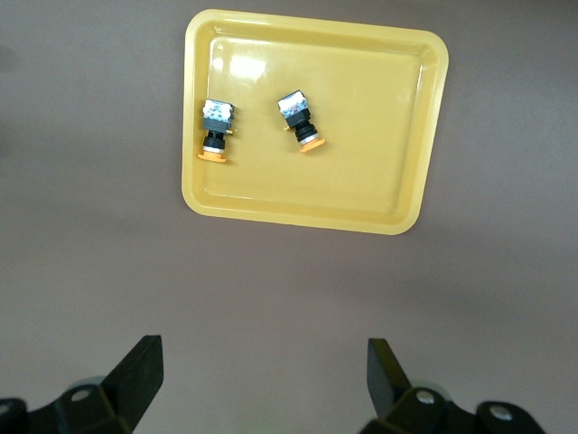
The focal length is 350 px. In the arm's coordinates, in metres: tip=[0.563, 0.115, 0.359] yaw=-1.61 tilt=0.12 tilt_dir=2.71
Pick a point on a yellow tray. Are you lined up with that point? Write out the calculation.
Yellow tray: at (370, 80)
Where the gripper would land: (292, 204)
Gap right in the image ≈ 0.108 m
Gap up in the image ≈ 0.168 m
Image right, in the arm's axes = (cos(yaw), sin(yaw)) = (cos(-1.61), sin(-1.61)) = (-0.039, -0.999)
Image up, in the arm's axes = (-sin(yaw), cos(yaw)) = (0.999, -0.039)
Move = gap right × image right + gap up × image up = 0.108 × (-0.039, -0.999) + 0.168 × (0.999, -0.039) = (0.164, -0.114) m
Target = tip + move = (0.563, 0.115) + (0.164, -0.114) = (0.727, 0.001) m
Distance to move = √(0.164² + (-0.114)²) = 0.200 m
Lined up (within 0.02 m)? 0.200 ≥ 0.02, so no
